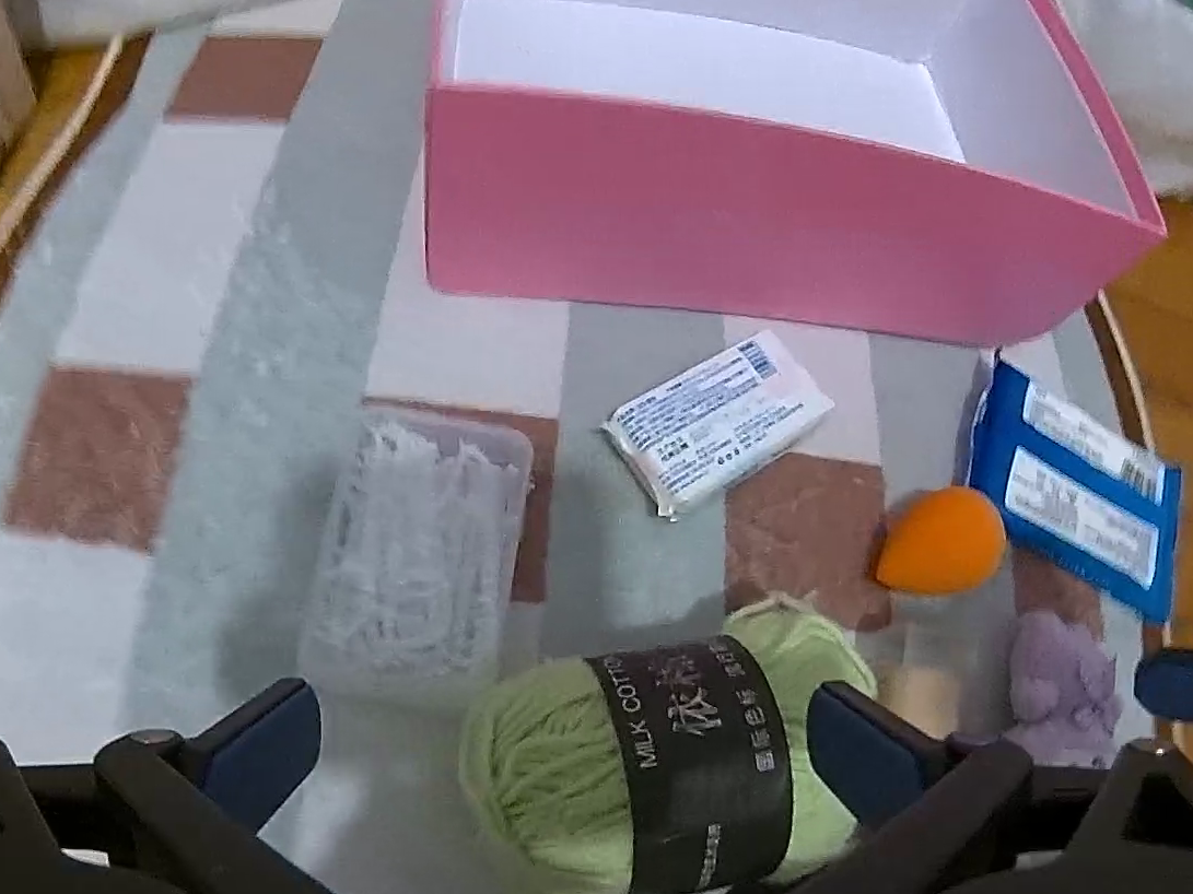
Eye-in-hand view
Counting pixel columns from the left edge, does the purple toy come before the middle column?
no
If the gripper is at the image centre, which way, right or left, must it move in the image to reach the purple toy?
right
Suppose the camera were aimed squarely at the orange sponge. Which way, right or left, should it pan to center the white packet at column 718, row 426?
left
Sorting the image centre and the orange sponge by x descending, which comes first, the object or the centre?
the object
If a robot asked for the item further right, in the camera's view, chose wrongly, which did it take, the blue packet at column 1074, row 494 or the green yarn ball?
the green yarn ball
Measuring each object's horizontal distance from the right edge of the image, which is farther, the green yarn ball or the blue packet at column 1074, row 494?
the green yarn ball
